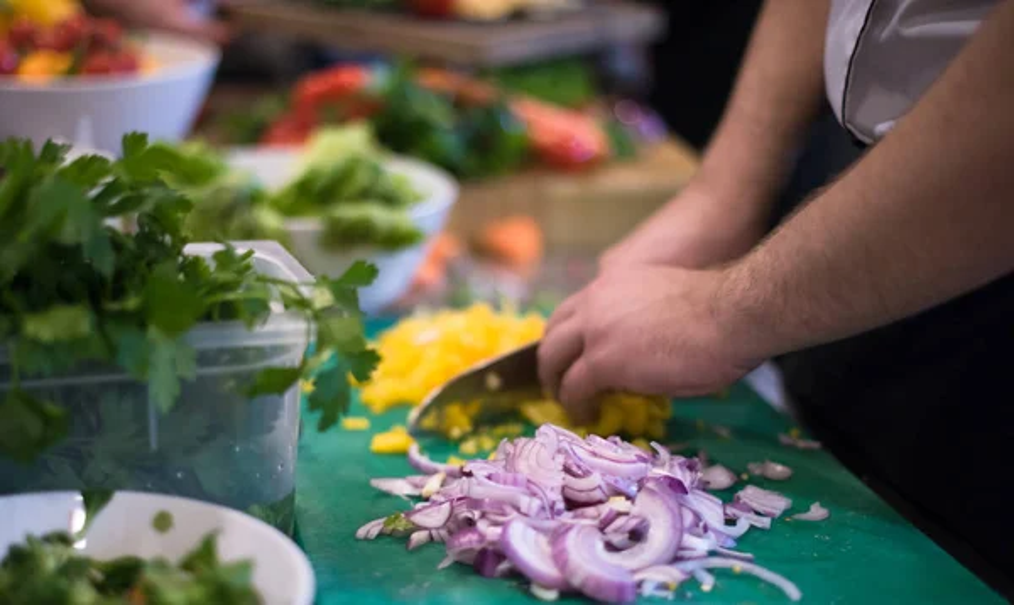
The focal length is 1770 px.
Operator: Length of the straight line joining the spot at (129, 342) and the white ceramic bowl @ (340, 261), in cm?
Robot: 51.4 cm
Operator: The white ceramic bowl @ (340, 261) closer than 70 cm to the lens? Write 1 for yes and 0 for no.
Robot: 0
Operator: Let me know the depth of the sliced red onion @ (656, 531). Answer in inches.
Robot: 37.4 in
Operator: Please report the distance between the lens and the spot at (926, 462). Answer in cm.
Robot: 113.3 cm
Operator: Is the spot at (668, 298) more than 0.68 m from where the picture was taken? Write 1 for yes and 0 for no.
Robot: 1
